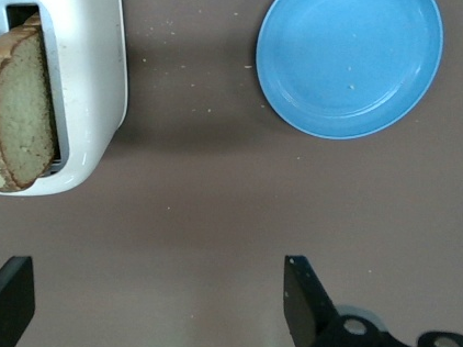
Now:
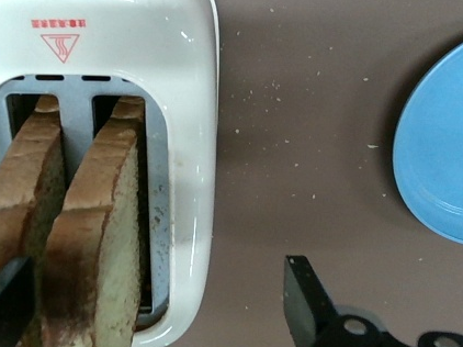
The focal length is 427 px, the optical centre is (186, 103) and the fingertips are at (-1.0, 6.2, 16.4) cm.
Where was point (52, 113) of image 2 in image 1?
out of view
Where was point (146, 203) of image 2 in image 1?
[49, 81]
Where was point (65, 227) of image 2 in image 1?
out of view
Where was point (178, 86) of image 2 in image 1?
out of view
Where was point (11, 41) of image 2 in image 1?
out of view
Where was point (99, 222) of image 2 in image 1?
out of view
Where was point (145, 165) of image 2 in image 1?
[44, 52]
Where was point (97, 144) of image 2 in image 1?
[8, 33]
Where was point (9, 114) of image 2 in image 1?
out of view
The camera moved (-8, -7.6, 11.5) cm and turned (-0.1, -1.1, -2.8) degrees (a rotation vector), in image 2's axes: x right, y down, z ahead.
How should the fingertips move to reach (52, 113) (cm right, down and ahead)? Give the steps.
In image 1: out of view, so can't triangulate
Depth by eye ≈ 21.7 cm
Right of the camera = (x − centre x) × depth ÷ focal length = (52 − 186) × 21.7 ÷ 427 = -6.8 cm
Down from the camera = (y − centre y) × depth ÷ focal length = (113 − 103) × 21.7 ÷ 427 = 0.5 cm
From the fingertips = (right, down, depth) − fingertips = (-6.8, 0.5, 21.7) − (-1.0, 6.2, 16.4) = (-5.8, -5.7, 5.3) cm
Between the fingers? no
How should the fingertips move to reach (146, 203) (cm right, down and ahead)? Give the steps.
In image 1: (49, 81)
Lens distortion: small
With the camera's turn undone = (49, 81) rotated by (0.1, 1.1, 2.8) degrees = (59, 74)
Disparity in y = 74 − 203 = -129 px
Pixels from centre = 74 − 103 = -29 px
Depth = (focal length × move down − pixels from centre × move ahead) ÷ disparity = (427 × (-7.6) − (-29) × 11.5) ÷ (-129) = (-3245.2 − (-333.5)) ÷ (-129) = -2911.7 ÷ (-129) = 22.6 cm
Right of the camera = (x − centre x) × depth ÷ focal length = (146 − 186) × 22.6 ÷ 427 = -2.1 cm
Down from the camera = (y − centre y) × depth ÷ focal length = (203 − 103) × 22.6 ÷ 427 = 5.3 cm
From the fingertips = (right, down, depth) − fingertips = (-2.1, 5.3, 22.6) − (-1.0, 6.2, 16.4) = (-1.1, -0.9, 6.2) cm
Between the fingers? no
